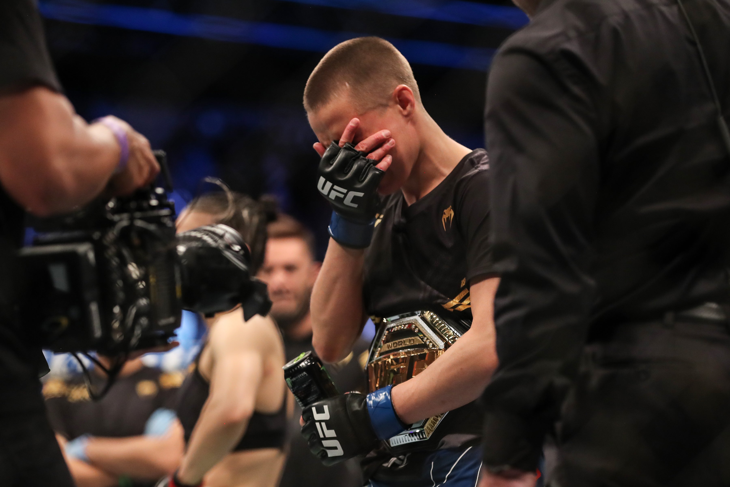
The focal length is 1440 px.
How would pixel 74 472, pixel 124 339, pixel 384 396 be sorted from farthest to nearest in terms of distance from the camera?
pixel 74 472 → pixel 384 396 → pixel 124 339

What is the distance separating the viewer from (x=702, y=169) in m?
1.64

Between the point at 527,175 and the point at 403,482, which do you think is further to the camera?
the point at 403,482

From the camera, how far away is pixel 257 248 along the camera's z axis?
468cm

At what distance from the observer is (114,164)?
2107 mm

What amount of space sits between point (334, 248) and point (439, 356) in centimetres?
44

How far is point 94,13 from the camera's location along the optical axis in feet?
19.1

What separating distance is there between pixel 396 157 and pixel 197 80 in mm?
4067

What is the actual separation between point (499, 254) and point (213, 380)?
306cm

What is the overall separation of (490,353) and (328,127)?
25.3 inches

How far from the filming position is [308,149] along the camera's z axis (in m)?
7.55

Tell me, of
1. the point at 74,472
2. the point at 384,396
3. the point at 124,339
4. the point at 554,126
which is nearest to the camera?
the point at 554,126

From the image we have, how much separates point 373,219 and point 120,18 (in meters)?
3.41

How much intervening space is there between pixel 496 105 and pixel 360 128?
109cm

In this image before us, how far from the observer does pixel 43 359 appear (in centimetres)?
216

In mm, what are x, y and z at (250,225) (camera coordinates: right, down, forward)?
(-373, -60, 4699)

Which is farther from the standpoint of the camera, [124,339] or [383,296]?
[383,296]

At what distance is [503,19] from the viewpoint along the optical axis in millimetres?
6863

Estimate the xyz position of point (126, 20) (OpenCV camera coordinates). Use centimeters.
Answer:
(-99, -93, 598)

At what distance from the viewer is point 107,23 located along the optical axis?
5.91 metres

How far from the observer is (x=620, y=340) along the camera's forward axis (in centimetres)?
164

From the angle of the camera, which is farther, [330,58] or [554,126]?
[330,58]

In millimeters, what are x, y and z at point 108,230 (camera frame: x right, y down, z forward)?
(-378, -20, 2123)
